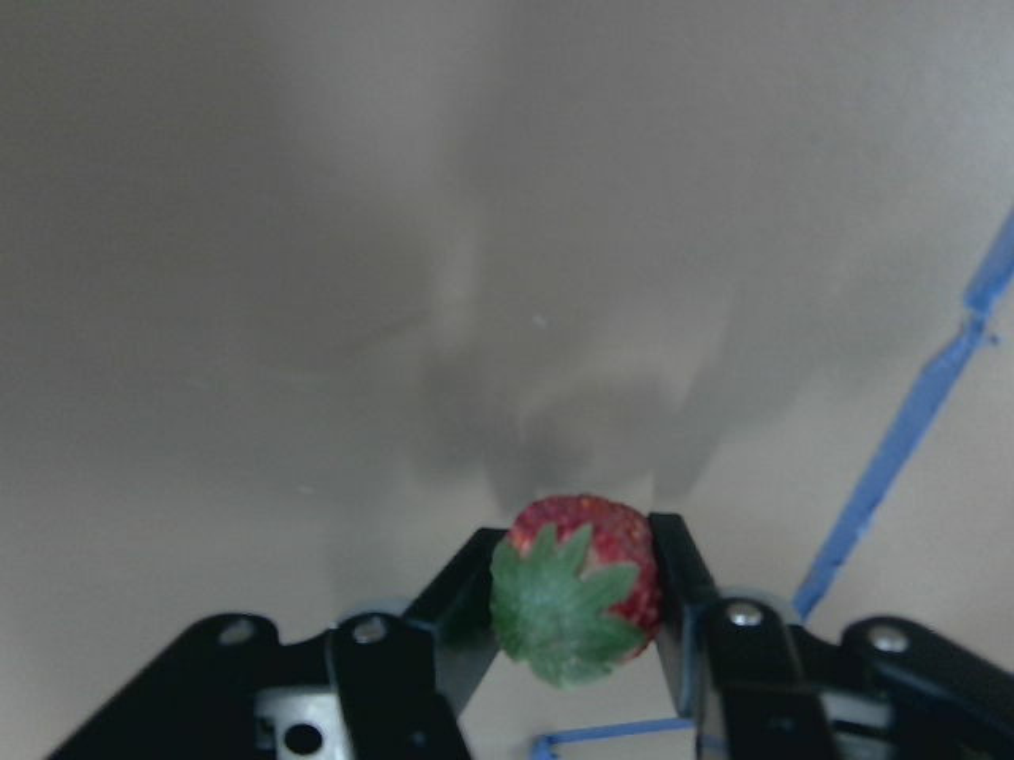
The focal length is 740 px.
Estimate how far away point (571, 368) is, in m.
0.136
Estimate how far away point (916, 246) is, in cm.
12.9
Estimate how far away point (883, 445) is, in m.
0.167
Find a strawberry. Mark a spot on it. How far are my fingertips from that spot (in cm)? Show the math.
Where the fingertips would meet: at (572, 557), depth ≈ 15.9 cm
Strawberry: at (575, 600), depth ≈ 12.0 cm
Ahead = object depth − fingertip depth = 12.0 − 15.9 = -3.9 cm
Right of the fingertips ≈ -0.2 cm
Down from the fingertips ≈ -0.2 cm
Distance = √(ahead² + right² + down²) = √((-3.9)² + (-0.2)² + (-0.2)²) = 3.9 cm
